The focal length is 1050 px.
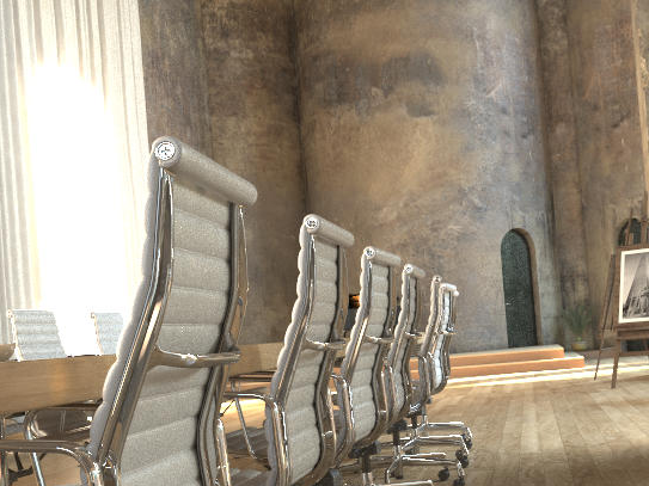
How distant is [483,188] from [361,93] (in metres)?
2.92

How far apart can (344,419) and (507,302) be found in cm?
1715

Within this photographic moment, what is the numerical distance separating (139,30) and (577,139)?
29.5 ft

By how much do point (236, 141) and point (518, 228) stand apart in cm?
572

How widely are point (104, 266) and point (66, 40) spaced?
9.67 ft

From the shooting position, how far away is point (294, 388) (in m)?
2.38

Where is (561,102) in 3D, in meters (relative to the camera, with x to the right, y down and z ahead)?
(4.80, -2.87, 21.18)

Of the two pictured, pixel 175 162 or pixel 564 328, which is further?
pixel 564 328

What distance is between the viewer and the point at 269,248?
2093 cm

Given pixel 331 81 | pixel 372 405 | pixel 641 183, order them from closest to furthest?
pixel 372 405, pixel 641 183, pixel 331 81

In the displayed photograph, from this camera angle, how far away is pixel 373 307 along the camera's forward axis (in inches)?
127

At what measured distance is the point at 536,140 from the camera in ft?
67.5

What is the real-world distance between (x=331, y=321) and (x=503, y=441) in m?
4.50

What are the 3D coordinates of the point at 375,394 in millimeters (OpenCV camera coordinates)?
(171, 505, 3473)

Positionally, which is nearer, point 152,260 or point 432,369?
point 152,260

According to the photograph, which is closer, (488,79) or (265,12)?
(488,79)

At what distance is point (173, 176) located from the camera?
1358 mm

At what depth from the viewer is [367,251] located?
3083 millimetres

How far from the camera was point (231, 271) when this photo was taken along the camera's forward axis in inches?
67.2

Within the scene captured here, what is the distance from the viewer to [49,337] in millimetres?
5347

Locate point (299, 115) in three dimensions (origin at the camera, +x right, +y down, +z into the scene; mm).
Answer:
(-490, -2619, 22059)

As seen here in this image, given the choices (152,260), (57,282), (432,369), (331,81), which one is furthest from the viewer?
(331,81)

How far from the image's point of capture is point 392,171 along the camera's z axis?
64.9 ft
